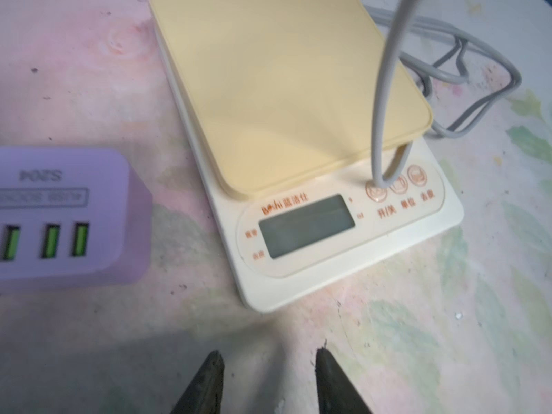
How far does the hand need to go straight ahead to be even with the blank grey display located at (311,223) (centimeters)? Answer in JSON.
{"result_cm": 3.5}

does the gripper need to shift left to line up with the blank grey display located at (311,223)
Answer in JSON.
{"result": false}

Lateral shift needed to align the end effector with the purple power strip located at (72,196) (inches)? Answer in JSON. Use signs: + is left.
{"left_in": 2.9}

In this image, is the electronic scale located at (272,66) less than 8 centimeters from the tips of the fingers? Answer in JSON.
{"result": false}

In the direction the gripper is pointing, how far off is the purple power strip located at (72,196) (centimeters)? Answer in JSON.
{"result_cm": 1.9}

